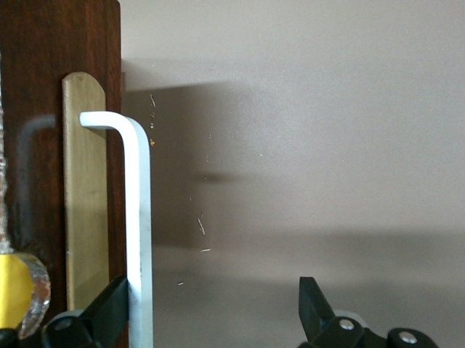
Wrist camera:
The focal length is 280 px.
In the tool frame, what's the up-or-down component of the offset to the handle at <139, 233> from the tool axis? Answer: Up: 3.7 cm
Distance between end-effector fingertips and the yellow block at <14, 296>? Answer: 9.6 cm
